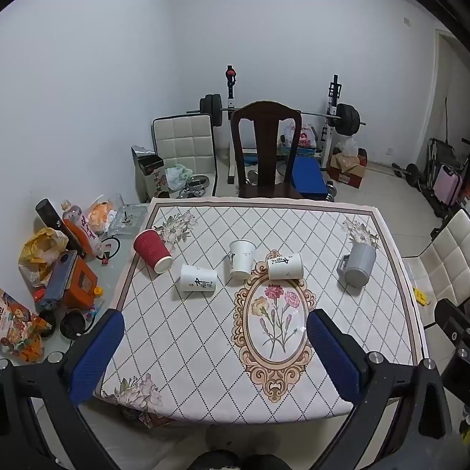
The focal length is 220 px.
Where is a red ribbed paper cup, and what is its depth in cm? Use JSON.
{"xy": [152, 250], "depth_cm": 59.4}
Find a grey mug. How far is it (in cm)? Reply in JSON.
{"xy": [359, 264], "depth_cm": 49.0}
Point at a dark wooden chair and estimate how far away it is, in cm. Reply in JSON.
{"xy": [265, 152], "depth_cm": 122.9}
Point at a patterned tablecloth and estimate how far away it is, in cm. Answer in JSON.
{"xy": [197, 347], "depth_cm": 48.0}
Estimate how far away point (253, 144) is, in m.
2.302
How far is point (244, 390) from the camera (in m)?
0.404
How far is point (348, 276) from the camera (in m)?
0.520
